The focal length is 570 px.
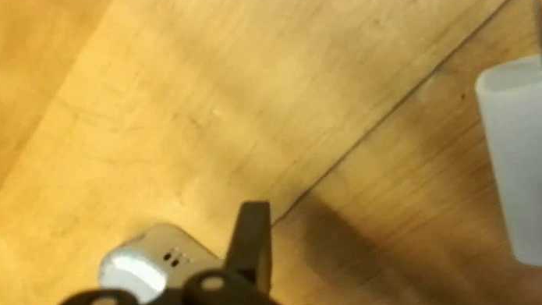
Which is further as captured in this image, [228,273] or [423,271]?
[423,271]

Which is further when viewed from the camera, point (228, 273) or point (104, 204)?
point (104, 204)

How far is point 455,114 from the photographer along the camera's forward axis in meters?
0.144

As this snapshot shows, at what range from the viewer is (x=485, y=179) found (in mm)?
147

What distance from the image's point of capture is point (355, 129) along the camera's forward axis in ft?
0.510

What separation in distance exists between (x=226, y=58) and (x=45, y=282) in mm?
122

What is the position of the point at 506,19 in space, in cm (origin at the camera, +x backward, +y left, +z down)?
(-13.2, -5.5, -3.1)

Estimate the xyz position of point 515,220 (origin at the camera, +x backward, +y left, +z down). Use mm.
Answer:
(-122, -55, 15)

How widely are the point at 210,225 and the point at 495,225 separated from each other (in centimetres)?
8.8

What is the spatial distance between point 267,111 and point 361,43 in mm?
34

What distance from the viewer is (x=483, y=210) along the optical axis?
0.493ft

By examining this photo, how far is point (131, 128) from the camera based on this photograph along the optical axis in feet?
0.601

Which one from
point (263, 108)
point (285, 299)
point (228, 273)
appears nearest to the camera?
point (228, 273)

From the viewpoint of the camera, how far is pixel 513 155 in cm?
11.6

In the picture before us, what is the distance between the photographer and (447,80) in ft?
0.465

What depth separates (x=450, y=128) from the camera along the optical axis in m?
0.146

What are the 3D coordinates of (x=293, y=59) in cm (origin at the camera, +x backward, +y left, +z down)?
(-15.5, -0.6, -2.5)

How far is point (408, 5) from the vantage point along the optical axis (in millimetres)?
139

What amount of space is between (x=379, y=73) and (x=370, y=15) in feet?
0.047

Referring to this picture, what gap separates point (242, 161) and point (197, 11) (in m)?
0.044

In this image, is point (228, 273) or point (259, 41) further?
point (259, 41)

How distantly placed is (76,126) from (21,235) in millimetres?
57

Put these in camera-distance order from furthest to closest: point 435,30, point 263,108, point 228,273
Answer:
point 263,108
point 435,30
point 228,273
